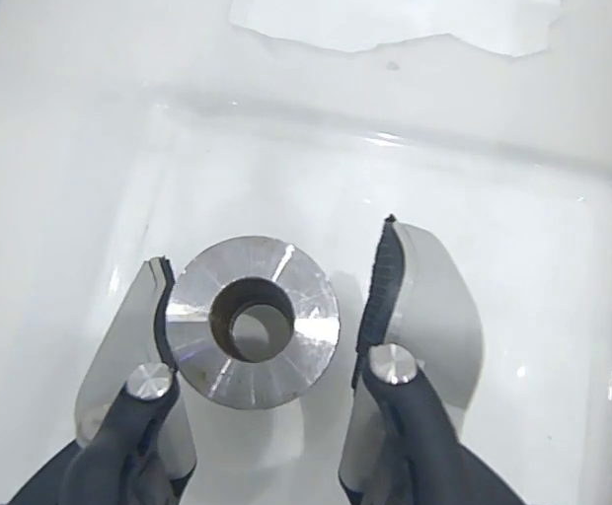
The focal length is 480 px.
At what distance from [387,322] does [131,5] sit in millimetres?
109

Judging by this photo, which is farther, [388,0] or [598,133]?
[598,133]

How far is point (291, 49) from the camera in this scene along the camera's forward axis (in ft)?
0.451

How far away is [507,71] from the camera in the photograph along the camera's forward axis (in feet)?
0.424

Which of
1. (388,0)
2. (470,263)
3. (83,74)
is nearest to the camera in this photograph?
(388,0)

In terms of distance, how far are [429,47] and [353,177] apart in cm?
5.1

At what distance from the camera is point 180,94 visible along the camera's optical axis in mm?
165

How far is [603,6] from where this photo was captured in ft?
0.336

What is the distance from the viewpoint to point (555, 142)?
15.7 cm

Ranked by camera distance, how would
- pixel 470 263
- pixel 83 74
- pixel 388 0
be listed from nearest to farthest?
pixel 388 0 → pixel 83 74 → pixel 470 263

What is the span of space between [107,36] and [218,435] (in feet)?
0.409

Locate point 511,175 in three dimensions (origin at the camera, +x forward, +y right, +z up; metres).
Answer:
(0.166, 0.072, 0.027)

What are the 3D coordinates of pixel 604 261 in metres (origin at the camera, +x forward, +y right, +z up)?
(0.161, 0.102, -0.003)

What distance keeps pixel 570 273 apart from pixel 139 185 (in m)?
0.150

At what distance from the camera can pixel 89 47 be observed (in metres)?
0.133

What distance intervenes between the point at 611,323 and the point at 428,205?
0.072 metres

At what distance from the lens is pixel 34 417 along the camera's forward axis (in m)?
0.139

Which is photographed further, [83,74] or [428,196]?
[428,196]

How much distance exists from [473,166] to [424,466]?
0.120 meters

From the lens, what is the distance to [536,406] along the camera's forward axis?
0.493 feet

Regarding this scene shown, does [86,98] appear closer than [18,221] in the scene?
No

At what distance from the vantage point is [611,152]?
6.10 inches

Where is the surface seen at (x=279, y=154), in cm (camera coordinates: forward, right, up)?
(16.5, -1.0, 3.4)
